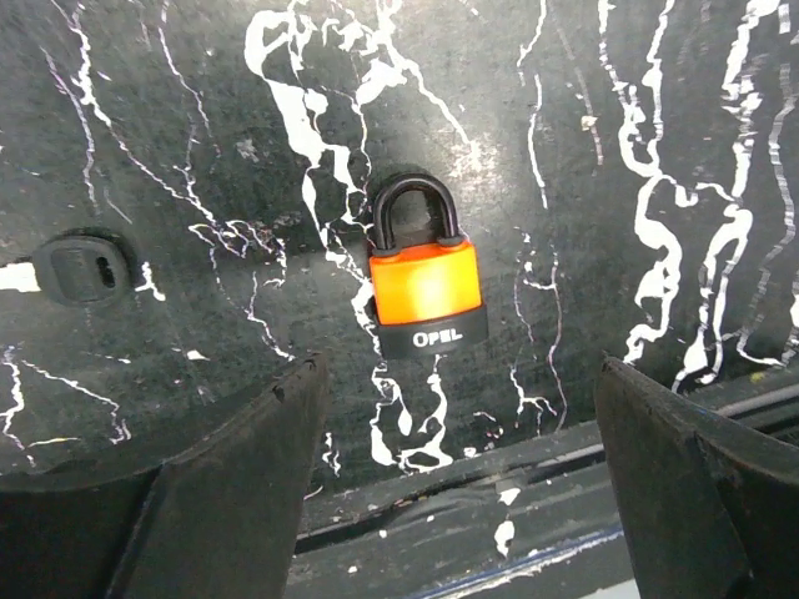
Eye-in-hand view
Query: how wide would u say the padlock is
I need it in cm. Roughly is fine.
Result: 4
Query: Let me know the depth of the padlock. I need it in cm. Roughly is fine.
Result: 21
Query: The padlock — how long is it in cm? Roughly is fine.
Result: 7
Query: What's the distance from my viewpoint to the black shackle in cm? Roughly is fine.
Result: 21
